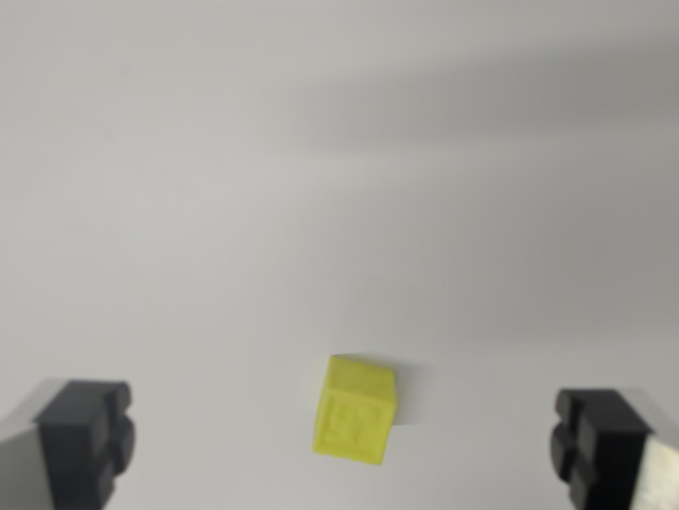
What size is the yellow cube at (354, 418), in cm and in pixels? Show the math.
Actual size ~ 7.4 cm
Opposite edges: (346, 457), (367, 364)
Apparent size = sqrt((367 - 346)**2 + (457 - 364)**2) = 95 px
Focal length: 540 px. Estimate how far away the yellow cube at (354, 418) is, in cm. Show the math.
Distance = focal length * actual size / apparent size = 540 * 7.4 / 95 = 42.1 cm
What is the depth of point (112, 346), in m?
0.45
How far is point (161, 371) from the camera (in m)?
0.45
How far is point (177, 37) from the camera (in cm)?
39.2
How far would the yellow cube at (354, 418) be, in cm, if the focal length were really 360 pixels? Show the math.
Distance = focal length * actual size / apparent size = 360 * 7.4 / 95 = 28.0 cm
